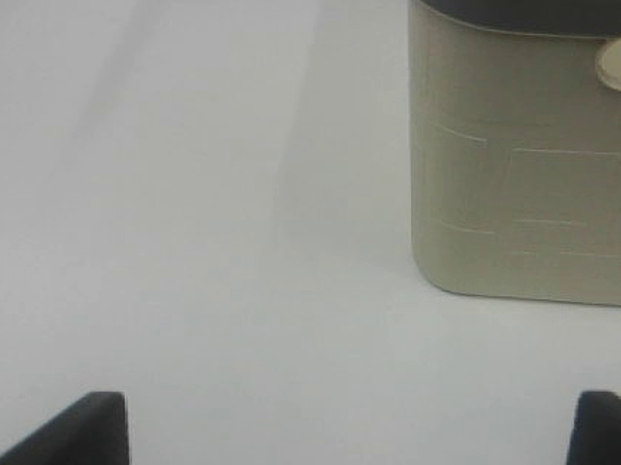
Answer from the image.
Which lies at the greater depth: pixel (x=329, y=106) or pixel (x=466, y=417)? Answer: pixel (x=329, y=106)
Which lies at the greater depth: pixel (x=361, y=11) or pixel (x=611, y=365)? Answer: pixel (x=361, y=11)
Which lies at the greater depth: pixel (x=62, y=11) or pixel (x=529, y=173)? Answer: pixel (x=62, y=11)
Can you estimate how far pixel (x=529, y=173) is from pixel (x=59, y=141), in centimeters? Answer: 34
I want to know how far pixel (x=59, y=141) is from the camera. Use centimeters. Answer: 52
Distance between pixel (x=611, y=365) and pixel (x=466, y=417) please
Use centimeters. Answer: 9
